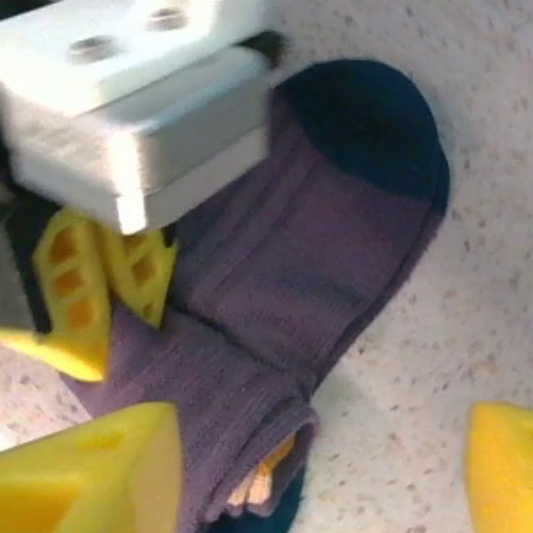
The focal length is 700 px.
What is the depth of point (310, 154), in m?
0.263
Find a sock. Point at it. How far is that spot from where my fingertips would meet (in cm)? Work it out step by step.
Where the fingertips would meet: pixel (322, 438), depth ≈ 9.3 cm
Sock: pixel (241, 408), depth ≈ 20.1 cm
Forward = object depth - fingertip depth = 20.1 - 9.3 = 10.8 cm
Right of the fingertips ≈ -2.2 cm
Down from the fingertips ≈ 3.2 cm
Straight-line distance = √(forward² + right² + down²) = √(10.8² + (-2.2)² + 3.2²) = 11.5 cm
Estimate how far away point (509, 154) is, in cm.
26.6
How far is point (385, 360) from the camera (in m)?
0.241
